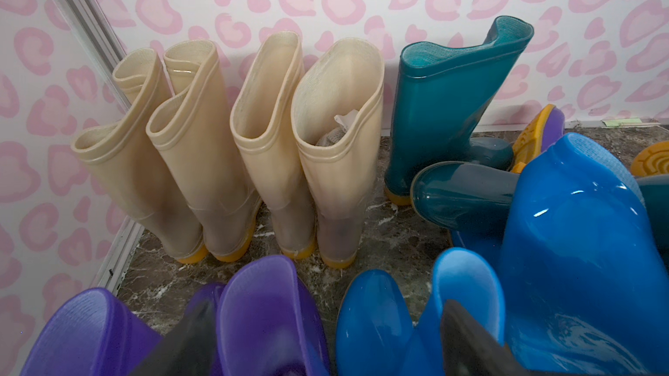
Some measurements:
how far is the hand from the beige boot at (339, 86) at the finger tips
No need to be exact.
I'd put it at 28 cm.
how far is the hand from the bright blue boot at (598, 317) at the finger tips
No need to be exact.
I'd put it at 26 cm.
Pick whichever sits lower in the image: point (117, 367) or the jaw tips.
In the image, point (117, 367) appears lower than the jaw tips.
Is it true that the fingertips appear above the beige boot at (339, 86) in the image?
No.
